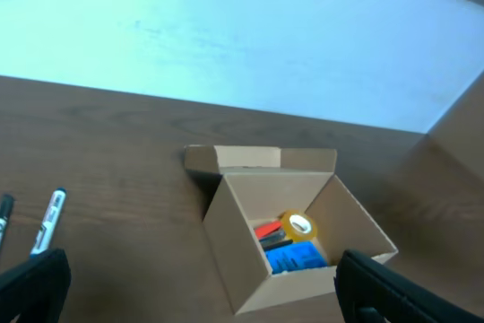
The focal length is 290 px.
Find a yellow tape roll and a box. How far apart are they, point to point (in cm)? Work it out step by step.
Yellow tape roll: at (298, 225), depth ≈ 45.4 cm
Box: at (276, 179), depth ≈ 41.5 cm
Difference in the image plane ≈ 8.7 cm
Depth difference = 45.4 − 41.5 = 3.9 cm
Straight-line distance = √(difference in the image plane² + depth difference²) = √(8.7² + 3.9²) = 9.5 cm
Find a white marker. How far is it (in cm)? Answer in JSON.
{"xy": [59, 194], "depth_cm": 38.0}
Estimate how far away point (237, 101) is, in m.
0.73
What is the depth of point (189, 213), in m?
0.44
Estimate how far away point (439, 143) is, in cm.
92.9
